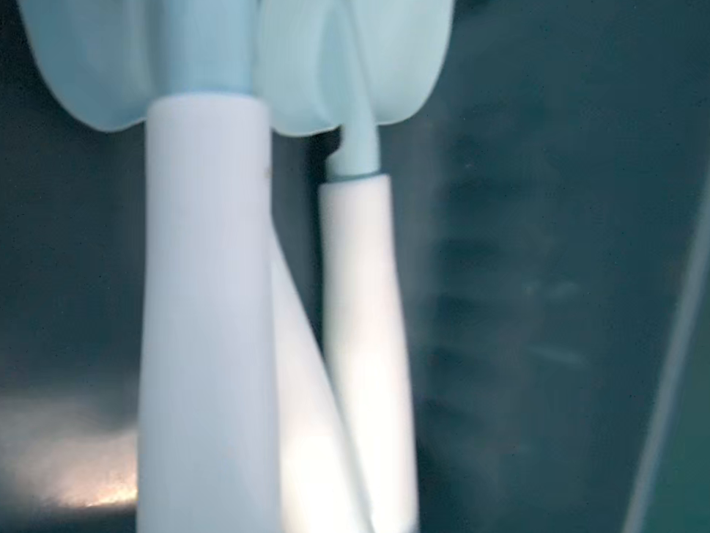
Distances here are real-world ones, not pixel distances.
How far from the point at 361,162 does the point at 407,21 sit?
1.34 inches

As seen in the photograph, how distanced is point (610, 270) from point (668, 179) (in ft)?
0.065

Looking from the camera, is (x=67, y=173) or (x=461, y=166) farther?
(x=461, y=166)

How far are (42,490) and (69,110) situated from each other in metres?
0.088

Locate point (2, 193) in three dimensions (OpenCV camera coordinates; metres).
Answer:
(-0.079, -0.016, 0.095)

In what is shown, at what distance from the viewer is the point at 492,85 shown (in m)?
0.148

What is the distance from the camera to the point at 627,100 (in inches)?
4.97

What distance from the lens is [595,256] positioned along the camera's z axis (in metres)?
0.132

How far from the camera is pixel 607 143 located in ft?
0.426

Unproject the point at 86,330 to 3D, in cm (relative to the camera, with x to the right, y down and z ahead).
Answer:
(-6.6, 1.5, 11.0)

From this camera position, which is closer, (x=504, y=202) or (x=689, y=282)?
(x=689, y=282)

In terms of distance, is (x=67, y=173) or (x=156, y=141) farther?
(x=67, y=173)

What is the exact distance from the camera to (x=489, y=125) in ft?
0.488

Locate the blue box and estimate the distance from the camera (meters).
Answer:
(639, 397), 0.127 meters

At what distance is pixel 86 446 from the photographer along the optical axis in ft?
0.368

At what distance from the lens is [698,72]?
0.383ft

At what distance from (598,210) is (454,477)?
8.1 centimetres

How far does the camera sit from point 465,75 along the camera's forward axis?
0.152 m

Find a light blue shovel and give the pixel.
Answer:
(208, 313)
